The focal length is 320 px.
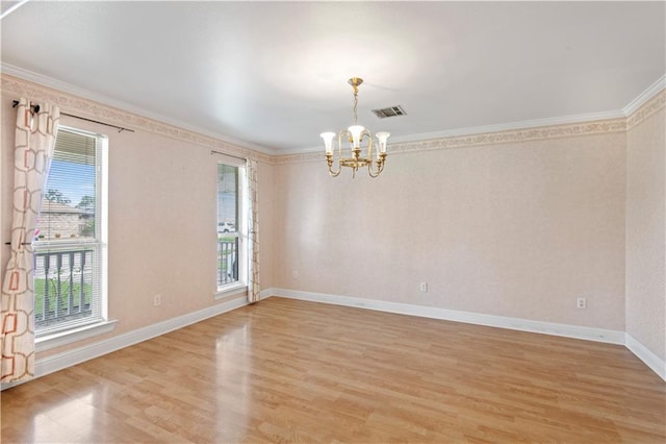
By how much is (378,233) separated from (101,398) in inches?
147

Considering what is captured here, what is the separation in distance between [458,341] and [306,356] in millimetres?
1782

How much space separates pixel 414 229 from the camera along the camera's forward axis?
4719mm

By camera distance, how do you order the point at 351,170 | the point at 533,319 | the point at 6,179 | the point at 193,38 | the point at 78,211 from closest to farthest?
the point at 193,38 < the point at 6,179 < the point at 78,211 < the point at 533,319 < the point at 351,170

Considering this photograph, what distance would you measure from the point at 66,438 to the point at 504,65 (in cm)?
408

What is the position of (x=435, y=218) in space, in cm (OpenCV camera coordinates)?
(148, -5, 459)

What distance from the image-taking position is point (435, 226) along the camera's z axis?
458 centimetres

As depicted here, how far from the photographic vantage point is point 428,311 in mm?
4625

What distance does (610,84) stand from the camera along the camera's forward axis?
115 inches

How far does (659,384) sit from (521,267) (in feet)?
5.32

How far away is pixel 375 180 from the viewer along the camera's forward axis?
500cm

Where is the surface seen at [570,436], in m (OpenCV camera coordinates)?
(1.55, 1.40, 2.07)

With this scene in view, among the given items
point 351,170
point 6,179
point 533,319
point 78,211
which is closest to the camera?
point 6,179

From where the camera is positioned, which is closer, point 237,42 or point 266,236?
point 237,42

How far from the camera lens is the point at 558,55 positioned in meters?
2.39

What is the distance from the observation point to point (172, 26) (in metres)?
2.04

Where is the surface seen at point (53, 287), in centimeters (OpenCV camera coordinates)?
(-271, 63, 308)

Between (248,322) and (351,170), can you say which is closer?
(248,322)

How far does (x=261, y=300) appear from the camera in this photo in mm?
5473

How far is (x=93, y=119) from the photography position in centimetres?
321

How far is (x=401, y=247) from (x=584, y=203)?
90.4 inches

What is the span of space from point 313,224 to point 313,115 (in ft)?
7.18
